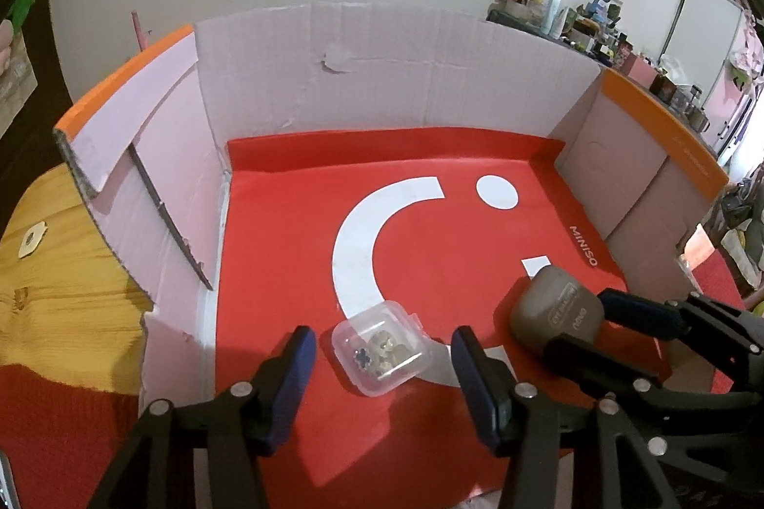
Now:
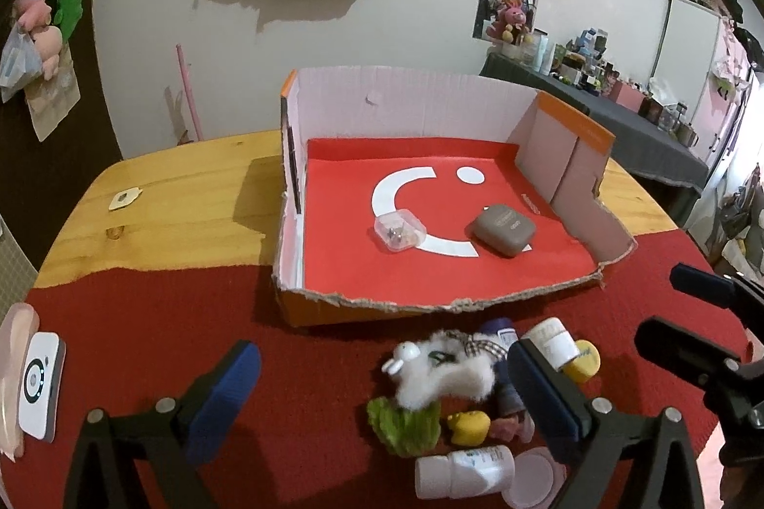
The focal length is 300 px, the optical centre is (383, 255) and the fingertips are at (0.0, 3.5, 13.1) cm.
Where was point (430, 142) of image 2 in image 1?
[435, 134]
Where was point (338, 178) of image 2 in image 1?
[279, 206]
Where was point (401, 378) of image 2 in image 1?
out of view
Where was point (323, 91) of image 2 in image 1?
[247, 53]
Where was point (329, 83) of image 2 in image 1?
[256, 36]
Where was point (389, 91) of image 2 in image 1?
[365, 48]
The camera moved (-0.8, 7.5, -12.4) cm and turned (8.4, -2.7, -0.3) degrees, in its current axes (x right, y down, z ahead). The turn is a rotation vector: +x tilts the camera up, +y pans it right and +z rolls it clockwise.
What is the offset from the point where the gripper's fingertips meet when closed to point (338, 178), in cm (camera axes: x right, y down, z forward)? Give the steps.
Same point in image 1: (279, 206)
Lens distortion: small
Without the rotation = (279, 206) rotated by (-8.4, 2.7, 0.3) degrees = (296, 250)
Disparity in y = 250 - 178 = 72 px
Pixels from centre = 250 - 255 = -5 px
Depth = (focal length * move down - pixels from centre * move ahead) / disparity = (300 * 7.5 - (-5) * (-12.4)) / 72 = (2250 - 62) / 72 = 2188 / 72 = 30.4 cm
Right of the camera ≈ -4.7 cm
Down from the camera ≈ -8.1 cm
Offset = (right, down, depth) - fingertips = (-4.7, -8.1, 30.4) - (0.0, 3.5, 13.1) = (-4.7, -11.6, 17.3) cm
Between the fingers? no
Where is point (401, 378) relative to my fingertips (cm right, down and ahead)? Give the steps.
Same point in image 1: out of view, so can't triangulate
Depth by eye ≈ 14.7 cm
Right of the camera ≈ 0.9 cm
Down from the camera ≈ 6.4 cm
Offset = (right, down, depth) - fingertips = (0.9, 6.4, 14.7) - (0.0, 3.5, 13.1) = (0.9, 2.9, 1.6) cm
Between the fingers? no
